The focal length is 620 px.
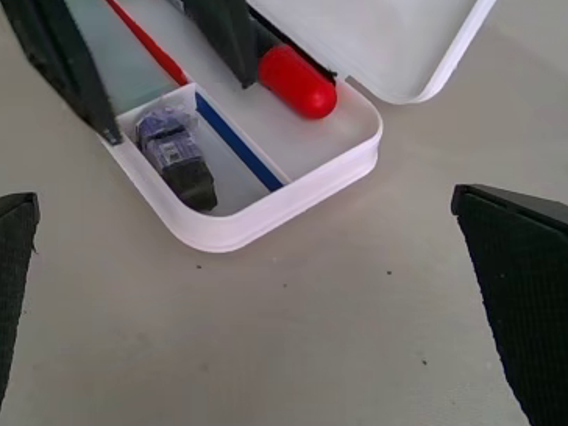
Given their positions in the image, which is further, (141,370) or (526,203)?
(141,370)

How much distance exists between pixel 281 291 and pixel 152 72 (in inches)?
4.31

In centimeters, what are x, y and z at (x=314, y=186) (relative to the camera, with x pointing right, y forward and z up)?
(1.1, 24.3, 1.1)

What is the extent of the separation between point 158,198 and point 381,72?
0.102 m

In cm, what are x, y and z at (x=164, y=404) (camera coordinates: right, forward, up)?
(-3.9, 20.3, -6.2)

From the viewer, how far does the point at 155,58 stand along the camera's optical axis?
0.876ft

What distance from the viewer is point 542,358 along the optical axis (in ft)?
0.276

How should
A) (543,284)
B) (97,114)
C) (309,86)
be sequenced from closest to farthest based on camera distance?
(543,284), (97,114), (309,86)

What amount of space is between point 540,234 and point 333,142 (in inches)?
7.28

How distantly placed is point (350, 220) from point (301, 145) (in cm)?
3.7

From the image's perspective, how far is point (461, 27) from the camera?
0.221 meters

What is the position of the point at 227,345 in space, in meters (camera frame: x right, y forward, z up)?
(-0.021, 0.220, -0.046)

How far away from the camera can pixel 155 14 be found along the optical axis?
0.965 feet

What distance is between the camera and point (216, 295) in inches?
9.11

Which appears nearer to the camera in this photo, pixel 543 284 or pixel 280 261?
pixel 543 284

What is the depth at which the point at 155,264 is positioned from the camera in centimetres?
23.5

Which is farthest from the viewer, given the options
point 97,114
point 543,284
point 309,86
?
point 309,86

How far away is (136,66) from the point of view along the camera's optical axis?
10.32 inches

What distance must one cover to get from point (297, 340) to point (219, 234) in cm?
4.6

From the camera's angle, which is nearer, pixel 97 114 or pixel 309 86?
pixel 97 114

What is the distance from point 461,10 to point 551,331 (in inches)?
6.54

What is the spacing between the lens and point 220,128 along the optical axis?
254 millimetres

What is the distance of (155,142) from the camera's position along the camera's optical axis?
0.235 metres
